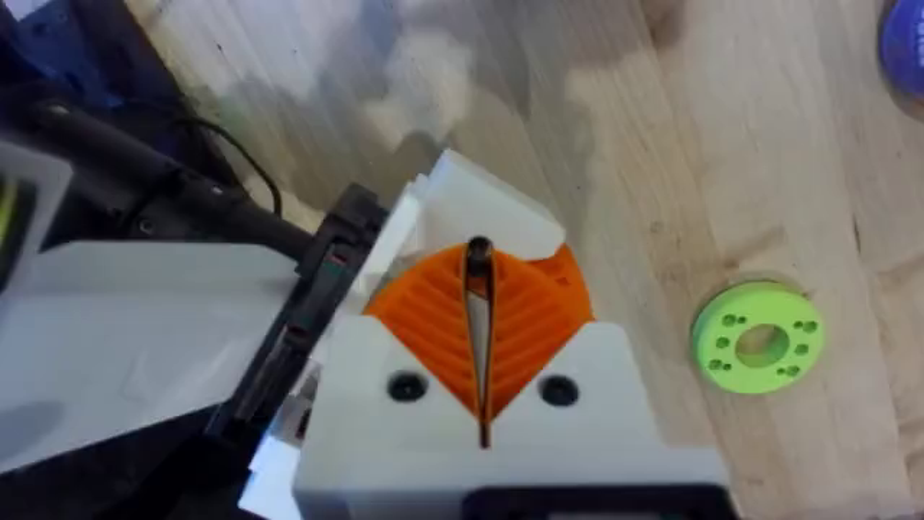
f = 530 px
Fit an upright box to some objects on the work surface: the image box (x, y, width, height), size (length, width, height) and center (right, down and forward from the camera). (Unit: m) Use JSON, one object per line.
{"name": "green plastic ring", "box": [692, 282, 132, 112], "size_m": [0.091, 0.087, 0.021], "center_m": [0.216, 0.055, 0.392]}

